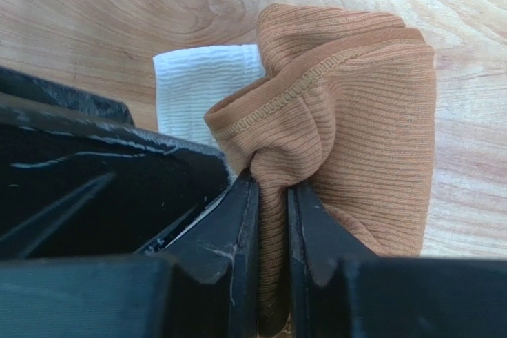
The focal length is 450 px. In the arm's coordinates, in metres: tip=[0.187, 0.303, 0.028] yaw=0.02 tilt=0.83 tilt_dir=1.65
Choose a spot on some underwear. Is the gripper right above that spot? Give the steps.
Underwear: pixel (350, 114)
Where the gripper would land: (280, 182)
Offset right in the image: about 0.022 m
Offset up in the image: about 0.025 m
Image right, in the arm's axes = (cos(yaw), sin(yaw)) = (cos(0.02), sin(0.02)) = (1.000, 0.020)
Image up, in the arm's axes = (-sin(yaw), cos(yaw)) = (-0.020, 1.000)
Move = offset right * image right + offset up * image up = 0.022 * (1.000, 0.020) + 0.025 * (-0.020, 1.000) = (0.021, 0.025) m
New position = tip + move = (0.187, 0.303) + (0.021, 0.025) = (0.208, 0.328) m
Length of the move = sqrt(0.021^2 + 0.025^2) = 0.033 m
Lined up (within 0.02 m)? 0.033 >= 0.02, so no
